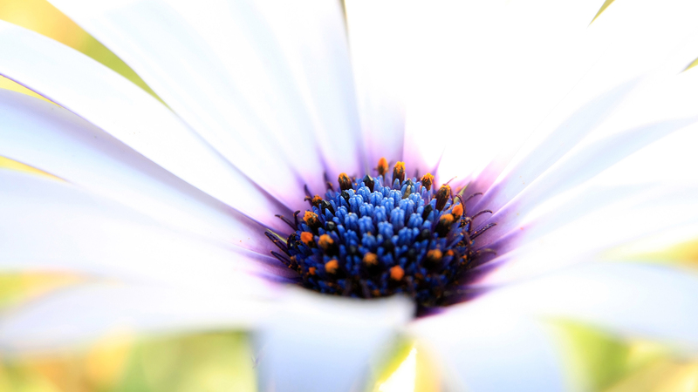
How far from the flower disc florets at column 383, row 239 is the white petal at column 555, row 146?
Roughly 1.1 cm.
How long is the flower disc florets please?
Roughly 1.3 cm.
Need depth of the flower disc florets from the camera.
Roughly 4.6 cm.
